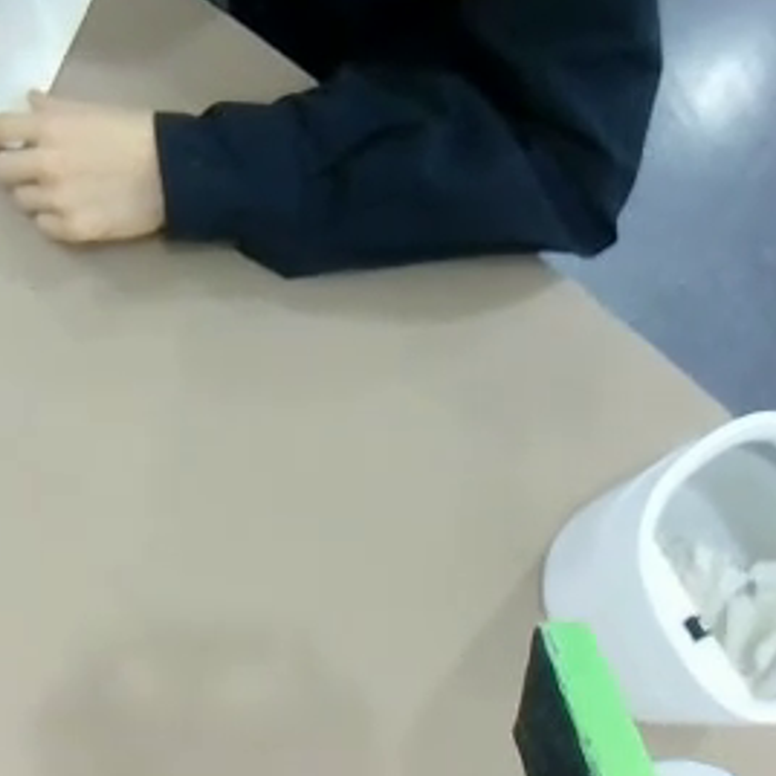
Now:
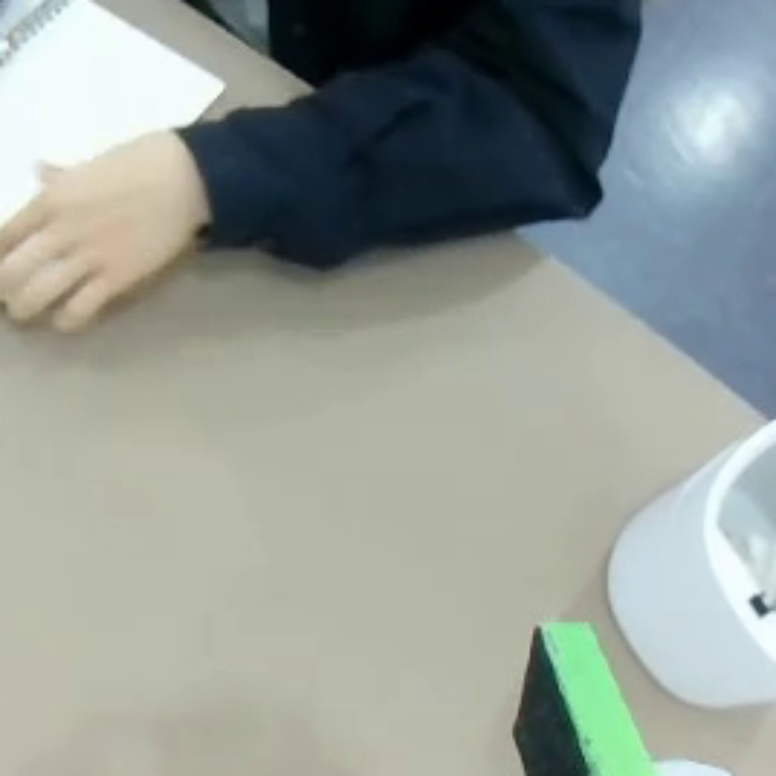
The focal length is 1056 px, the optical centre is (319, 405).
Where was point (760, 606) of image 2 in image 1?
[695, 629]
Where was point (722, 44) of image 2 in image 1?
[726, 6]
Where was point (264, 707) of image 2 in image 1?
[166, 700]
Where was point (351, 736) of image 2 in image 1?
[257, 735]
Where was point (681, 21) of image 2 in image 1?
out of view
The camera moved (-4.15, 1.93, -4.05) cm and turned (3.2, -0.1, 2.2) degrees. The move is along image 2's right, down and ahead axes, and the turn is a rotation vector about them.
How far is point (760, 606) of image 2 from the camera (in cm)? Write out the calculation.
In image 1: (695, 629)
Lens distortion: too large to triangulate
Depth by eye ≈ 46.8 cm
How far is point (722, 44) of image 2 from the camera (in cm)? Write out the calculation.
In image 1: (726, 6)
Lens distortion: too large to triangulate
Depth by eye ≈ 190.9 cm
